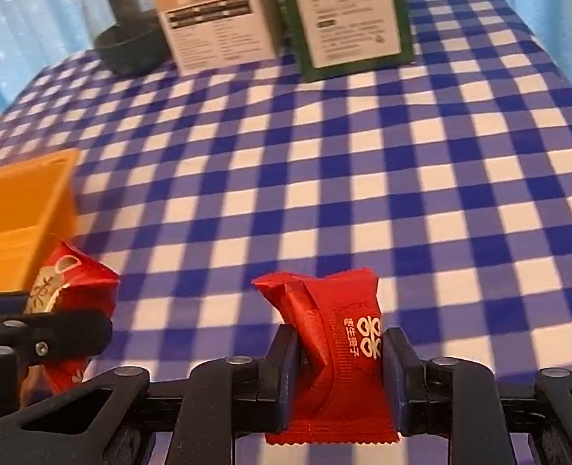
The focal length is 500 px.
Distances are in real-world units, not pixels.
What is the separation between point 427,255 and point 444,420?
26.6 cm

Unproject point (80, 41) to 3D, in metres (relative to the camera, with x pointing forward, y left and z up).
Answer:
(1.081, 0.502, 0.449)

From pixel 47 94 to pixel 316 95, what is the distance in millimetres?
490

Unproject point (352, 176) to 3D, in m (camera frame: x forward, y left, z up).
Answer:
(0.420, -0.056, 0.047)

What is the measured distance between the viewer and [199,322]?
0.360m

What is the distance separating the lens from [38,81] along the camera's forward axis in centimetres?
80.3

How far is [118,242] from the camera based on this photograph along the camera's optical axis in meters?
0.442

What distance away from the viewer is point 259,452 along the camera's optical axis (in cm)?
28.2

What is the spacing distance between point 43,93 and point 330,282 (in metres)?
0.773

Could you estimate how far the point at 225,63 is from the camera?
616 millimetres

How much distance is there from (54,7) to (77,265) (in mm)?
1078

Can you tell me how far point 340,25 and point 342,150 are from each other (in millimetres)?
148

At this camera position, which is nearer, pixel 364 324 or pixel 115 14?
pixel 364 324

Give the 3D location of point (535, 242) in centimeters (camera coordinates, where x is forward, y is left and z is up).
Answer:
(32.7, -17.6, -0.8)

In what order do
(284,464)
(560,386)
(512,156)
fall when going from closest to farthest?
(560,386), (284,464), (512,156)

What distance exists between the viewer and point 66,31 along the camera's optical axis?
3.467 feet

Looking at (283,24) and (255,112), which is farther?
(283,24)

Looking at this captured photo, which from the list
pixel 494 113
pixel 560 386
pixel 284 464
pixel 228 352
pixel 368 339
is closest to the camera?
pixel 560 386

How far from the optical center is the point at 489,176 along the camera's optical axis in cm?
38.1

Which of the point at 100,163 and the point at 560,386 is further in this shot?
the point at 100,163

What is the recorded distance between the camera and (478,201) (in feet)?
1.204

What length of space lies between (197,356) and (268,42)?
0.404 metres

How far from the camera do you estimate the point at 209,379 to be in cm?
9.3
